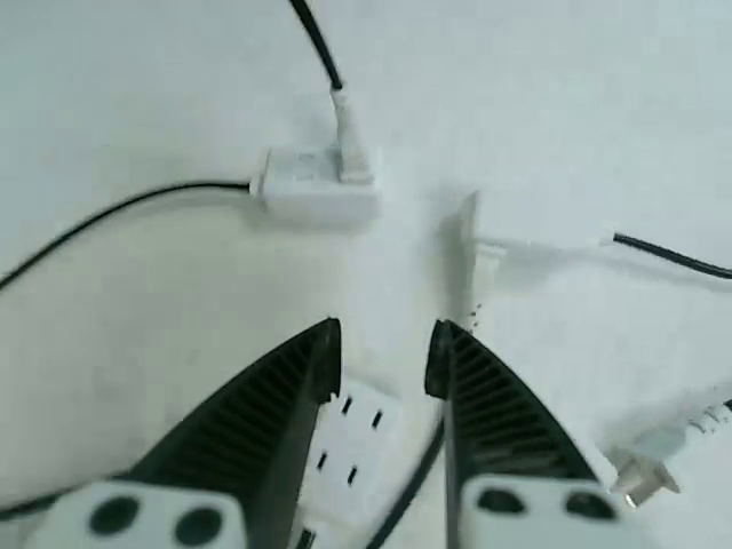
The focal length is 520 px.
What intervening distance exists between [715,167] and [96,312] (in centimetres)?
27.5

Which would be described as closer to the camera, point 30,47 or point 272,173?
point 272,173

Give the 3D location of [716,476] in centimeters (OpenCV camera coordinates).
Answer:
(13.5, 7.9, 19.5)

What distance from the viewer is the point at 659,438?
0.650ft

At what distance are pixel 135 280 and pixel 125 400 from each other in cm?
5.1

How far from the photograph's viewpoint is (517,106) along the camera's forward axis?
0.773 ft

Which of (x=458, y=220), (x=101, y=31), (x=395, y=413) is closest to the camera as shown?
(x=395, y=413)

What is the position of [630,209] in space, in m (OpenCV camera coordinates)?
(0.115, -0.024, 0.222)

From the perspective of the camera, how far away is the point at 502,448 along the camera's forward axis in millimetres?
88

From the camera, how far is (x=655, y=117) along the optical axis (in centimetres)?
23.2

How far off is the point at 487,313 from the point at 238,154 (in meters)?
0.13

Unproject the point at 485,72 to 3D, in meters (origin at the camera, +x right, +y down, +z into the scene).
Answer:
(0.058, -0.089, 0.240)

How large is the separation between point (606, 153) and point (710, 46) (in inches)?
2.99

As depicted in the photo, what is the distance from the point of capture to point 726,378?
0.20 m

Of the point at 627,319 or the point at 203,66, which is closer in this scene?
the point at 627,319

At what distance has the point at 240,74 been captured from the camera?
0.25 m

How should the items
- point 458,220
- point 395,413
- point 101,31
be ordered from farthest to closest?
point 101,31, point 458,220, point 395,413

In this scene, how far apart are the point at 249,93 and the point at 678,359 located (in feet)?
0.71

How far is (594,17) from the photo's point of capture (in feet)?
0.81

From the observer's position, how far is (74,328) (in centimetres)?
22.6

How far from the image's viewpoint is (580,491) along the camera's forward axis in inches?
3.06

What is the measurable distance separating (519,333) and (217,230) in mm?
137

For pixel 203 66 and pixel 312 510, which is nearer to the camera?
pixel 312 510
